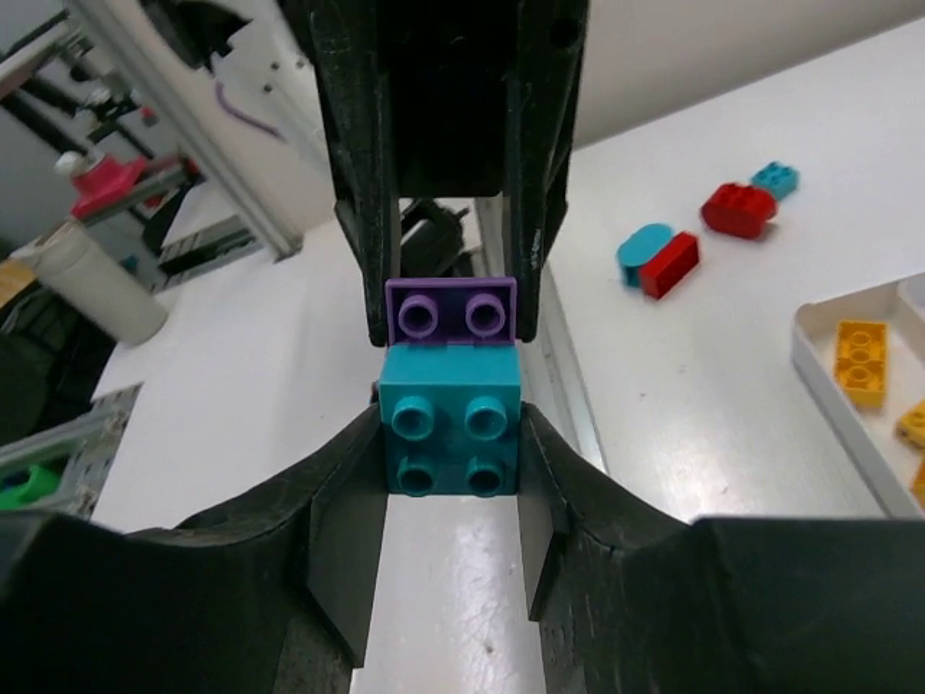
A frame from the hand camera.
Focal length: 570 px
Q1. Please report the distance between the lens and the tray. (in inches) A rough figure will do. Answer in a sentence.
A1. The distance between the lens and the tray is 13 in.

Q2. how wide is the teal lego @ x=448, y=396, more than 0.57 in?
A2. yes

